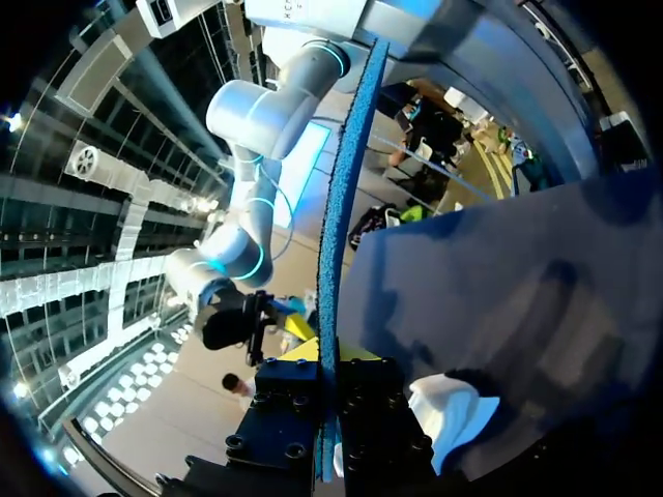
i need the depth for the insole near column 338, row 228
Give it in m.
0.071 m
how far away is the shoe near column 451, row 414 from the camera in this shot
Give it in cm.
15.6 cm
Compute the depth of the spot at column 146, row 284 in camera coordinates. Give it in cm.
464.8 cm
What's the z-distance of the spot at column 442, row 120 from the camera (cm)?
178.5 cm
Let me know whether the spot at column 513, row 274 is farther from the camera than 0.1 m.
Yes
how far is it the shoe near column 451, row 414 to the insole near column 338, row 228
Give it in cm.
23.2 cm
